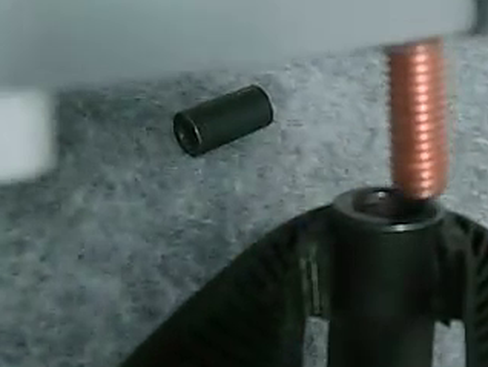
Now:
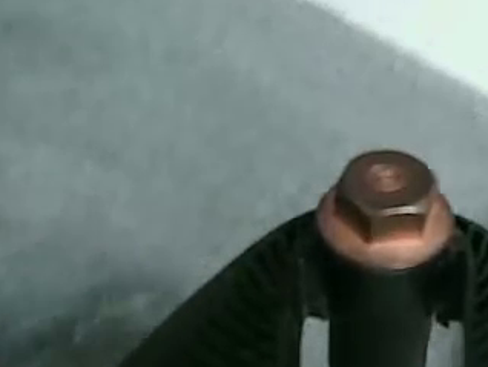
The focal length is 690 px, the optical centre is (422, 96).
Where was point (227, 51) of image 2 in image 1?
out of view
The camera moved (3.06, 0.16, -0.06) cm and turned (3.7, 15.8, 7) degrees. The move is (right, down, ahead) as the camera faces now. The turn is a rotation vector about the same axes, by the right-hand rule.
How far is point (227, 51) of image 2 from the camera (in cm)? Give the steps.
Same point in image 1: out of view, so can't triangulate
Estimated depth ≈ 40.9 cm
